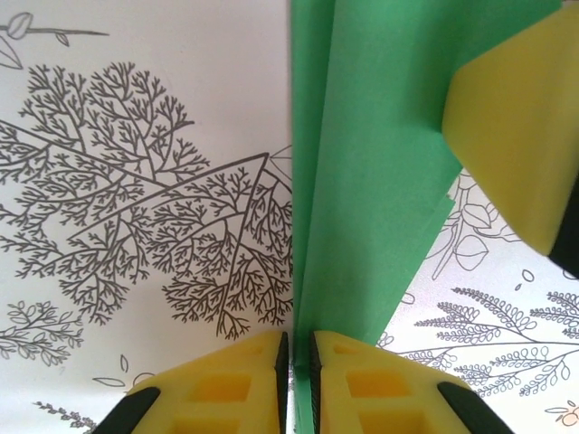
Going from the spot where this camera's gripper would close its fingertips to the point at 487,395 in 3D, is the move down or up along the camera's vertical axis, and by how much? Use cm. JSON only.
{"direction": "down", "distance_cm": 1.9}

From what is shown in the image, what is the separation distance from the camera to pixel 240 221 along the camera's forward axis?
0.276 feet

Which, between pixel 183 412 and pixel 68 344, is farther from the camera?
pixel 68 344

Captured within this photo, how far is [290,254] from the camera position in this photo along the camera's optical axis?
0.087 meters

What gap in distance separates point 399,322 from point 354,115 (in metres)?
0.056

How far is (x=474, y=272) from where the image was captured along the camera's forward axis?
0.094 m

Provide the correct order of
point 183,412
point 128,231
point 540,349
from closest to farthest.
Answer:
point 183,412
point 128,231
point 540,349

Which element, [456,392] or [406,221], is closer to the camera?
[456,392]

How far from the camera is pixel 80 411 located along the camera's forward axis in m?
0.093

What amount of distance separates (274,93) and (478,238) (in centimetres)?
6.3

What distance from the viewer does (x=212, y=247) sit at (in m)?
0.085

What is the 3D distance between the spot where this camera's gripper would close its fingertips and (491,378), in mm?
59

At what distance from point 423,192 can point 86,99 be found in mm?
79

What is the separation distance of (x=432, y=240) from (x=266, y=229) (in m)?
0.043

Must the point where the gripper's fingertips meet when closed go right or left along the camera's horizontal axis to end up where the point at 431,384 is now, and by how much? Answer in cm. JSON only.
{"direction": "right", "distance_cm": 2.3}

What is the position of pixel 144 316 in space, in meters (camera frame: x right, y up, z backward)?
(-0.037, -0.025, -0.088)

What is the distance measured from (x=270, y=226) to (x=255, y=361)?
0.030 meters

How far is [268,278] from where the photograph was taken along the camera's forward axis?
0.088 meters

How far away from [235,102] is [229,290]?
0.045 meters

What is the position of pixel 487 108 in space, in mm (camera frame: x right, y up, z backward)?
(35, 20, -63)

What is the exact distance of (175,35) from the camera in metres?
0.073

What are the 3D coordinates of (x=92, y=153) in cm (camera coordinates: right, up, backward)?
(-4.4, 1.4, -7.7)

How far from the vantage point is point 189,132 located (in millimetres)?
78

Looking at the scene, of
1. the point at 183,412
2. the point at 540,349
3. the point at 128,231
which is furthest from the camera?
the point at 540,349

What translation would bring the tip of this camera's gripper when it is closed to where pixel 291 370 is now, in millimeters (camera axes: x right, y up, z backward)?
(-2, -8, -3)

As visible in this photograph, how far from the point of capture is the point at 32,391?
0.090 meters
